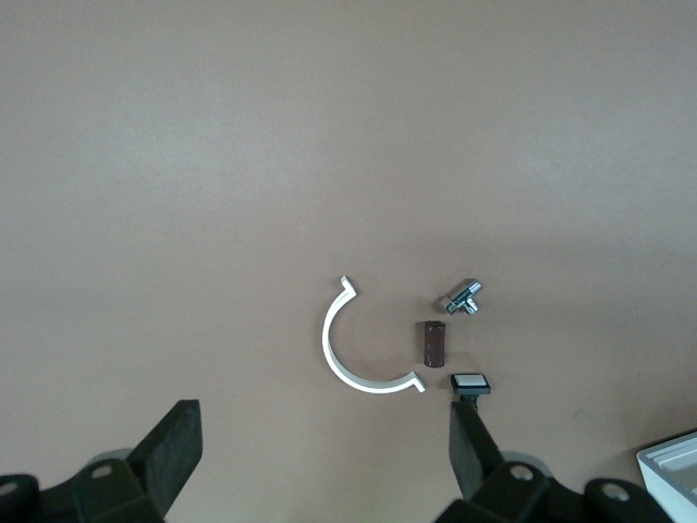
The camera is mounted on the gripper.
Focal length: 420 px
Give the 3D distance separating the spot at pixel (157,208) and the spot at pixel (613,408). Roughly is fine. 73cm.
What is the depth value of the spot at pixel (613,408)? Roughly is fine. 64cm.
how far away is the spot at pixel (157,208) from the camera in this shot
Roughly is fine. 58cm.
